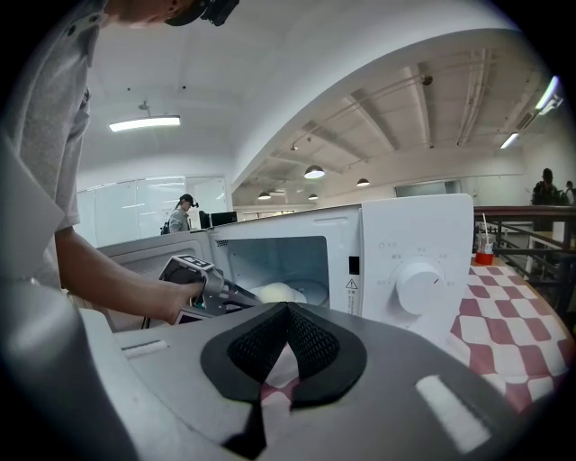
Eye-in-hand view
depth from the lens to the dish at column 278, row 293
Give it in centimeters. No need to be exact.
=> about 29 centimeters
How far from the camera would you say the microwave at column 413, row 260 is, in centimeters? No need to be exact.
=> about 8 centimeters
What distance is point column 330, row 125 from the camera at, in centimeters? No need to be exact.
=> about 309 centimeters
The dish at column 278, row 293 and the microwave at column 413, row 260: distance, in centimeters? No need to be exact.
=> about 27 centimeters
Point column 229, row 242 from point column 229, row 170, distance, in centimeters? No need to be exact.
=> about 331 centimeters
